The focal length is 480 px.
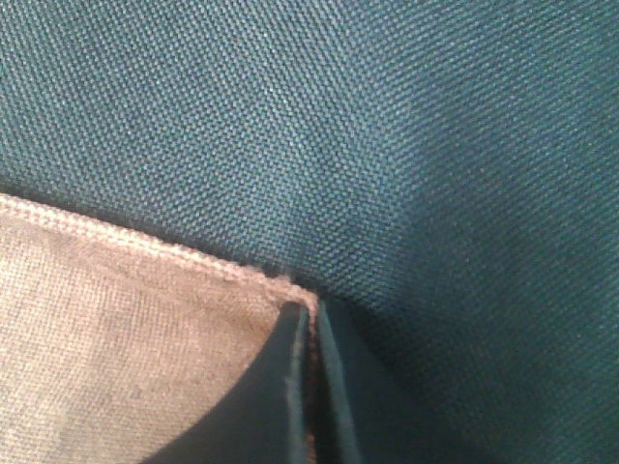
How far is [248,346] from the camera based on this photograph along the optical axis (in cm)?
11.9

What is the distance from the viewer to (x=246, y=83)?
11.6 cm

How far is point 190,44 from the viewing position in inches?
4.58

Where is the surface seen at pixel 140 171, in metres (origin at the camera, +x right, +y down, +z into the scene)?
(-0.040, -0.010, 0.115)

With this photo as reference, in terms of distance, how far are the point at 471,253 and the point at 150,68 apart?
8.7 cm

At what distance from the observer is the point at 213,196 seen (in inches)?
4.54

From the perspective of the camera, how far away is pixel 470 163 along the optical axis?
0.115 metres

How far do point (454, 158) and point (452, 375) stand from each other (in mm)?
50

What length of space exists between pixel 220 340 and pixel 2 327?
52 mm

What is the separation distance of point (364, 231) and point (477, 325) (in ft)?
0.110

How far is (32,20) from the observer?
11.4 centimetres

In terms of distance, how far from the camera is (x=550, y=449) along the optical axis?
0.368 ft

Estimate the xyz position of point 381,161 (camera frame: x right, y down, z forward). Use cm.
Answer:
(1.7, -1.3, 11.4)

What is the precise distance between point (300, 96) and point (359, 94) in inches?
0.55

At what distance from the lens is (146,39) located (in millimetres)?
116

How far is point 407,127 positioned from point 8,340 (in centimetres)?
10.8

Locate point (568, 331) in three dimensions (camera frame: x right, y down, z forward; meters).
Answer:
(0.060, 0.027, 0.114)

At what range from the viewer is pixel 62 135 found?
115 millimetres
